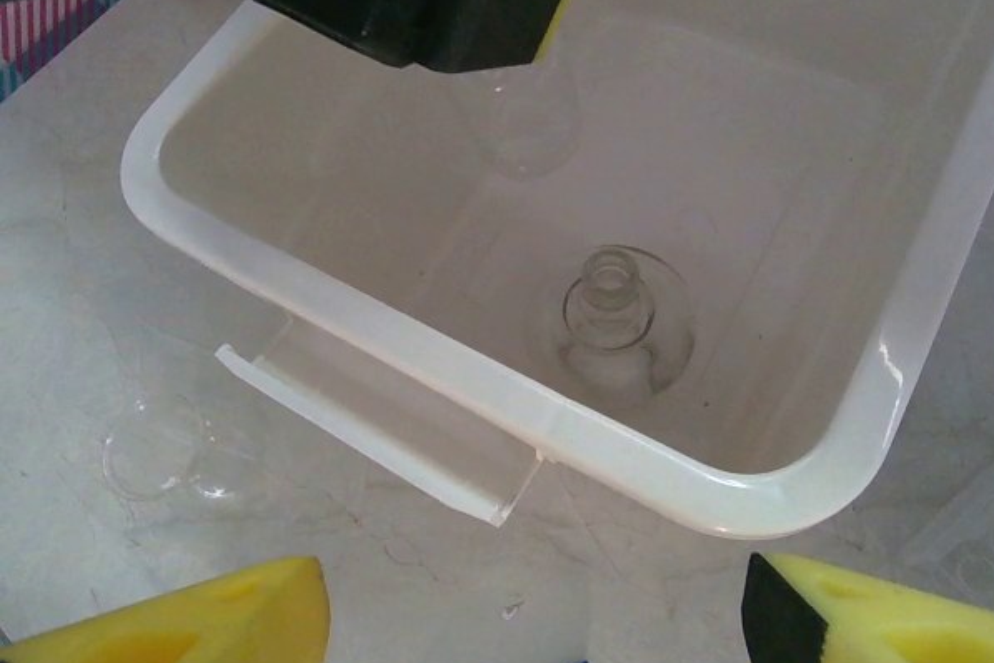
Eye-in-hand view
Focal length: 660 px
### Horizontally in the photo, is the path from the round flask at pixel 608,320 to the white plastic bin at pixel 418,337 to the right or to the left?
left

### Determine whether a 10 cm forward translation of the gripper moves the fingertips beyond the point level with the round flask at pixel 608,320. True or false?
false

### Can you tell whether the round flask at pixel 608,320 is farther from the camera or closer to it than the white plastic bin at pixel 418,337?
farther

